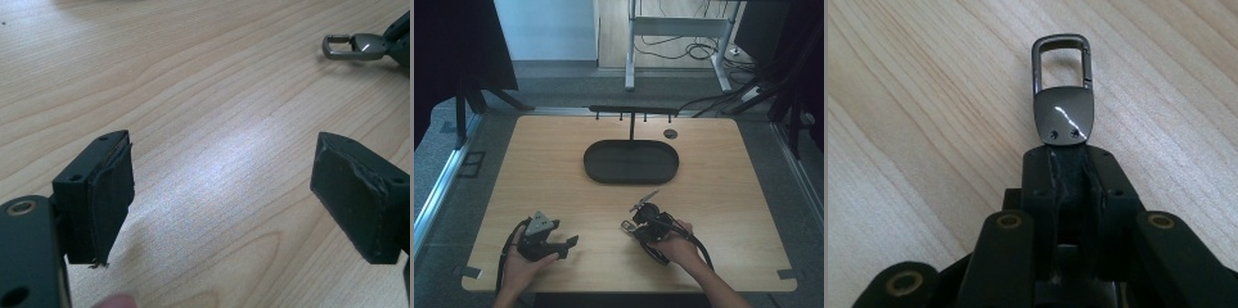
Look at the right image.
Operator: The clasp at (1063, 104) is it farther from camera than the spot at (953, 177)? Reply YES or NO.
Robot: NO
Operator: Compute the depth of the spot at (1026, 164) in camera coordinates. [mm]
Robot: Roughly 88 millimeters
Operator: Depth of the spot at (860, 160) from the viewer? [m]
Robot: Roughly 0.127 meters
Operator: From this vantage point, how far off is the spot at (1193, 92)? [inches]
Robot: Roughly 4.7 inches
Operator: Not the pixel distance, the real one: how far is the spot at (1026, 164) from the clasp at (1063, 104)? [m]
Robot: Roughly 0.021 meters
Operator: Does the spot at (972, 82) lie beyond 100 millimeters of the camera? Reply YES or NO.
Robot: YES
